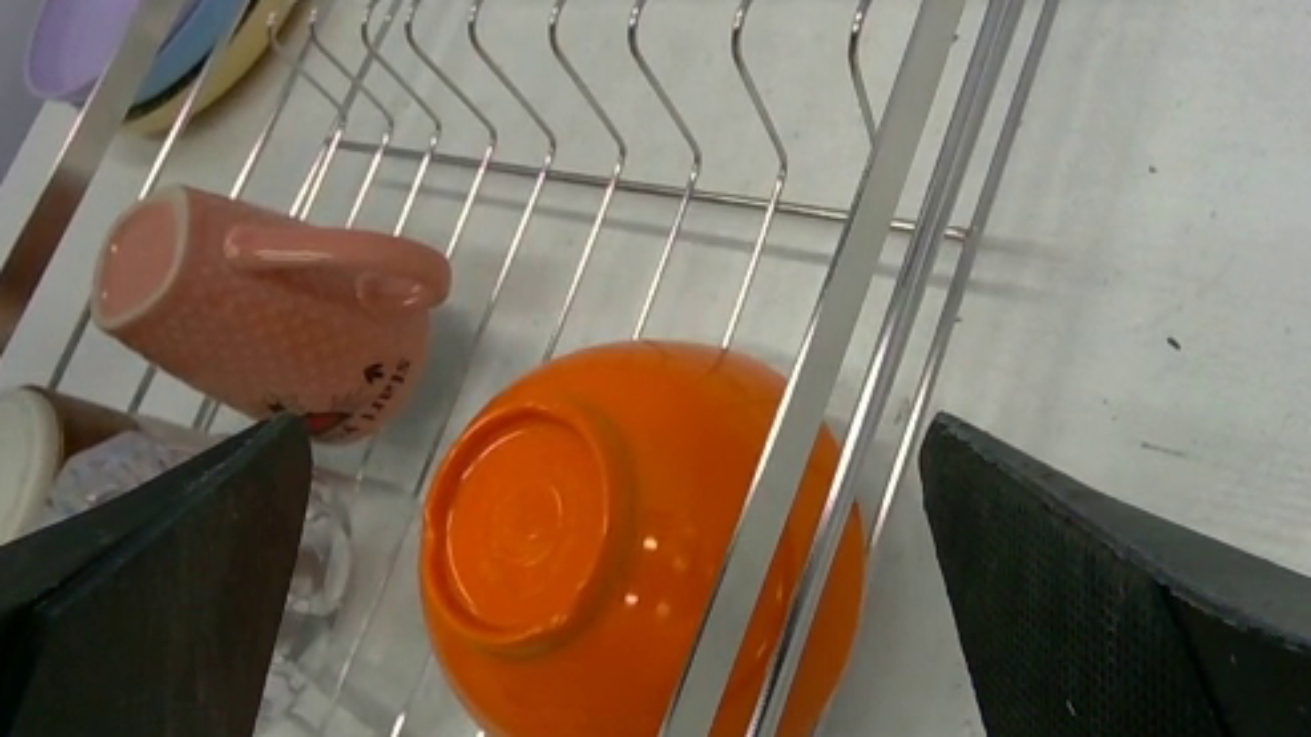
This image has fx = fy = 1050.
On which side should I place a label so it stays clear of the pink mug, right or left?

right

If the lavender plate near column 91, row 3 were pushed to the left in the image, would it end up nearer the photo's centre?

no

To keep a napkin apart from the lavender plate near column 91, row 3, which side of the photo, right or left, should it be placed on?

right

